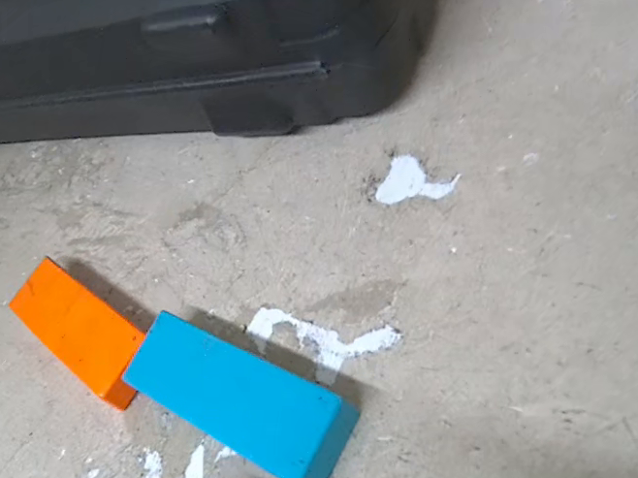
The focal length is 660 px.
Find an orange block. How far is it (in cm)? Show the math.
Pixel: (90, 336)
Edge pixels: (62, 361), (108, 305)
Span in the image = √((108 − 62)² + (361 − 305)²) = 72 px
Physical span ≈ 2.9 cm
Distance from the camera = focal length × physical span ÷ span in the image = 660 × 2.9 ÷ 72 = 26.6 cm
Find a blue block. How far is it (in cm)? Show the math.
Pixel: (252, 404)
Edge pixels: (218, 440), (261, 358)
Span in the image = √((261 − 218)² + (440 − 358)²) = 93 px
Physical span ≈ 2.9 cm
Distance from the camera = focal length × physical span ÷ span in the image = 660 × 2.9 ÷ 93 = 20.6 cm
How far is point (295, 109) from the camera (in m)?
0.26
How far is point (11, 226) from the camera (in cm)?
36.6
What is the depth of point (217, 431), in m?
0.22
